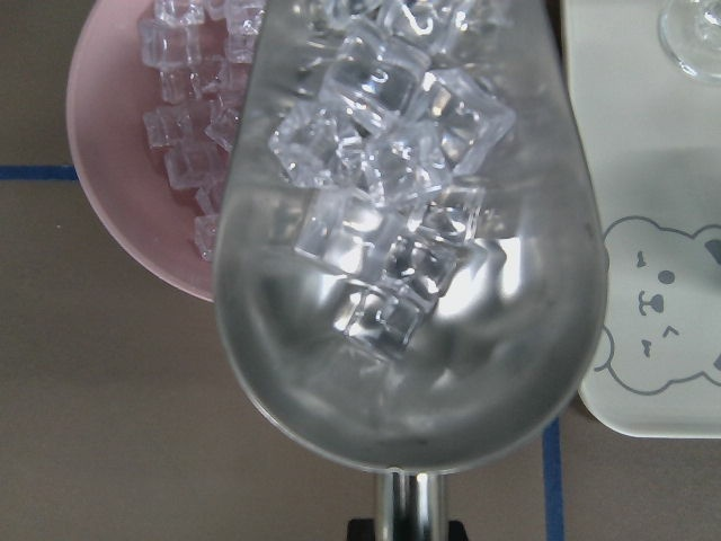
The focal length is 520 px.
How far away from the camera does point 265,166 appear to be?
153mm

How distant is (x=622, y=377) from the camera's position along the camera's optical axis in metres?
0.296

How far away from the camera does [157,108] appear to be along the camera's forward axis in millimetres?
276

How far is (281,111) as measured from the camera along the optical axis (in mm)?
158

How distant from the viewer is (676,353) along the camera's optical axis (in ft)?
0.973

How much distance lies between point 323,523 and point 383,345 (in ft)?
0.650

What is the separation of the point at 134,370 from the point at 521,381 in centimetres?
25.2

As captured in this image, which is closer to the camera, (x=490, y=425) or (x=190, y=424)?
(x=490, y=425)

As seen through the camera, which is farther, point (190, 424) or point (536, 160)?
point (190, 424)

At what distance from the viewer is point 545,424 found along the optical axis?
0.127m

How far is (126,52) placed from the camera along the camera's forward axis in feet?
0.881

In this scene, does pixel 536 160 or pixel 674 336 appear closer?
pixel 536 160

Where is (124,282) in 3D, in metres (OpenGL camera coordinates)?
(-0.145, -0.008, -0.319)

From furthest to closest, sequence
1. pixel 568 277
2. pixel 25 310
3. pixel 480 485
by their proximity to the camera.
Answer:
pixel 25 310 > pixel 480 485 > pixel 568 277

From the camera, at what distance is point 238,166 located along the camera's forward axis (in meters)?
0.153

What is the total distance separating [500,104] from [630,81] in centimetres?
20.2

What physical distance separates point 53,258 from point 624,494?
1.193 ft

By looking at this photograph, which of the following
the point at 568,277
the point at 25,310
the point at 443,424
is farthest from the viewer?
the point at 25,310

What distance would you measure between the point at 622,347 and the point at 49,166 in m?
0.367

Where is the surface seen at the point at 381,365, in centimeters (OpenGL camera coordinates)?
(0.5, -2.5, -13.6)

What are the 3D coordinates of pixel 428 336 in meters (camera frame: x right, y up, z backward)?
(0.018, -0.018, -0.142)

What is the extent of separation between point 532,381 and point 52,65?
36.2 cm

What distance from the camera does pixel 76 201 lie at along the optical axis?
32.7 centimetres
